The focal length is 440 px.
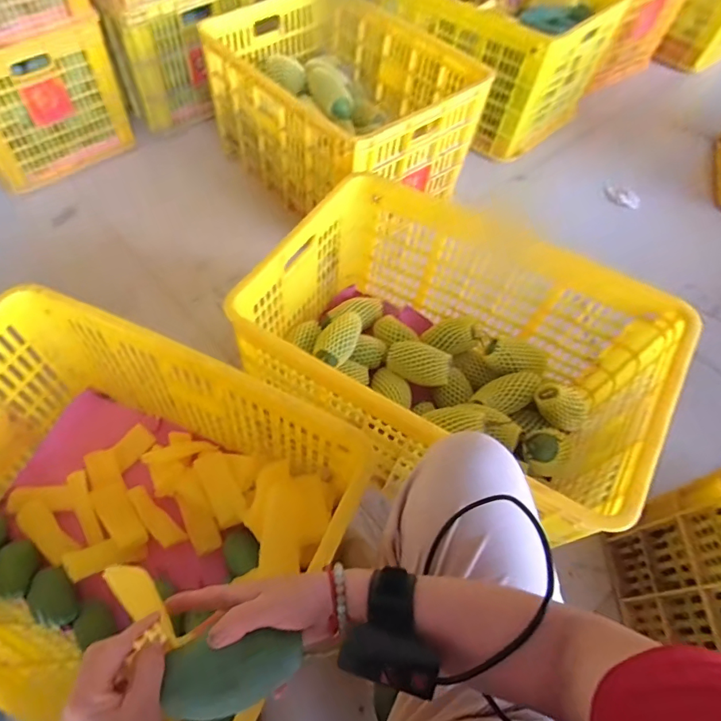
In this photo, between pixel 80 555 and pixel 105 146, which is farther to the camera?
pixel 105 146

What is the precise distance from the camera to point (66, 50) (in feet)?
3.81

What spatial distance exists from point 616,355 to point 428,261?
38.3 centimetres

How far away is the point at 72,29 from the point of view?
114.8cm

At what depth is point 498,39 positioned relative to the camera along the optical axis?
4.443 feet

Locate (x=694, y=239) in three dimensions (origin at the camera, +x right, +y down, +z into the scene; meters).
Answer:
(0.969, -0.337, 1.510)

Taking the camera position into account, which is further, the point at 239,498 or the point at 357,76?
the point at 357,76

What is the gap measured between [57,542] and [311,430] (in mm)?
503

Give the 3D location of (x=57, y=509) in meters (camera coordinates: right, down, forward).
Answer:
(-0.539, 0.265, 0.697)

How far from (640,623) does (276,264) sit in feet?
2.79

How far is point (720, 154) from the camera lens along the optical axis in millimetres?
1753

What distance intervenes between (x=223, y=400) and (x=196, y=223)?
0.78m

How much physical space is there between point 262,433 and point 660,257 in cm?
143.6

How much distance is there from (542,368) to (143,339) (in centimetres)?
75.1

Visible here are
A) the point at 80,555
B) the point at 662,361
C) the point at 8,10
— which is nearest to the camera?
the point at 80,555

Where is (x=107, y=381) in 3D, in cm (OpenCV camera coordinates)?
(-49.8, 4.5, 80.9)

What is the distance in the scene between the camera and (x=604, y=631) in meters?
0.29

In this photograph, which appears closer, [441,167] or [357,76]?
[441,167]

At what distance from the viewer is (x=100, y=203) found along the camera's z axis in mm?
1301

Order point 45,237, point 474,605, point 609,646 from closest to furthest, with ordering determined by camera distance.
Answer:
point 609,646
point 474,605
point 45,237

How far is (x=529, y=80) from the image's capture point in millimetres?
1367

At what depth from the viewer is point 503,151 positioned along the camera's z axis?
1.55m

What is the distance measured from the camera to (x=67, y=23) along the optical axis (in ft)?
3.72
